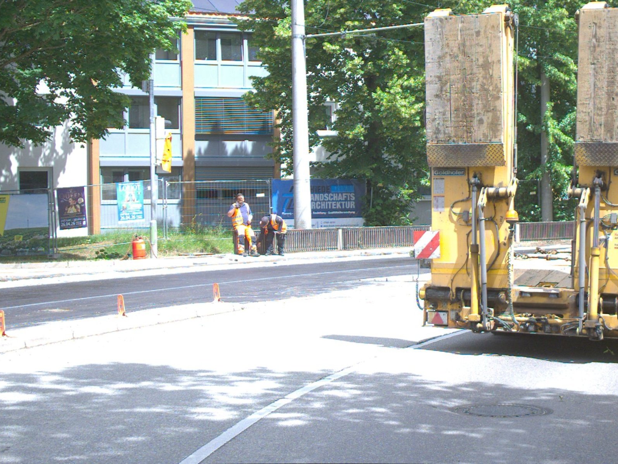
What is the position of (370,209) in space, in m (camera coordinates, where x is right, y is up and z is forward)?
(2.00, 0.71, 42.94)

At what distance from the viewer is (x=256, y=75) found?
50486 millimetres

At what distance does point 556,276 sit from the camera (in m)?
13.6

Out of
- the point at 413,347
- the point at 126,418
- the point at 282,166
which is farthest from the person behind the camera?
the point at 282,166

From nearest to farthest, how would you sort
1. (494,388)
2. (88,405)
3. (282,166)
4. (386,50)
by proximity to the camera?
(88,405) → (494,388) → (386,50) → (282,166)

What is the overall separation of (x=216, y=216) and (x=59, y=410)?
40.3 metres

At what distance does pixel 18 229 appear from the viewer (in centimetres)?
3788

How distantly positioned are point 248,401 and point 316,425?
3.83 feet

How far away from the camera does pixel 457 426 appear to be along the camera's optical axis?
943 cm

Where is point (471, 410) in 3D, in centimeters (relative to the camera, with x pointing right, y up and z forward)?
(125, -137, 1018)

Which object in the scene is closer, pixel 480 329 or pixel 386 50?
pixel 480 329

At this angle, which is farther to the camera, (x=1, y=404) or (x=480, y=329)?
(x=480, y=329)

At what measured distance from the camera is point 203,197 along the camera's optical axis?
4969cm

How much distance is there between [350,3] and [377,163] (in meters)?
5.82

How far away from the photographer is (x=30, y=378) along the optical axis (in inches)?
455

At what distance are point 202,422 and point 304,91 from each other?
114ft

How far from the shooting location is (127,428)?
9.03 meters

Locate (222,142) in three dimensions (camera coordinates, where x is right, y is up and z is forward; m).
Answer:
(-3.28, 3.34, 50.01)

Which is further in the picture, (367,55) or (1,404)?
(367,55)

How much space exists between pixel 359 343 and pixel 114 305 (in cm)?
578

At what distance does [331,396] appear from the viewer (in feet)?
34.9

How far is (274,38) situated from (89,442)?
116 ft

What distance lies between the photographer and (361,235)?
36.4m
